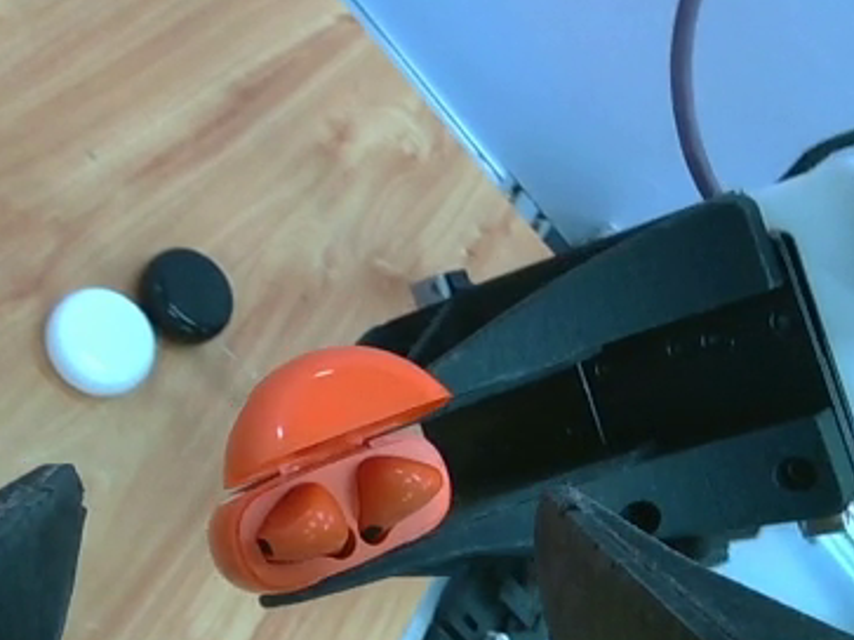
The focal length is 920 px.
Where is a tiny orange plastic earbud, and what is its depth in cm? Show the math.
Location: (396, 485)
Edges: (358, 500), (431, 500)
Span in the image = 431 − 358 = 73 px
True span ≈ 1.5 cm
Depth = focal length × true span / span in the image = 920 × 1.5 / 73 = 18.9 cm
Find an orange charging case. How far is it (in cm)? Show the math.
Location: (332, 474)
Edges: (330, 349), (330, 575)
Span in the image = 575 − 349 = 226 px
True span ≈ 4.2 cm
Depth = focal length × true span / span in the image = 920 × 4.2 / 226 = 17.1 cm
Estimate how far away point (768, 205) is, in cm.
20.5
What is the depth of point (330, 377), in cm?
16.1
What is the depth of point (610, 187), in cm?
73.7
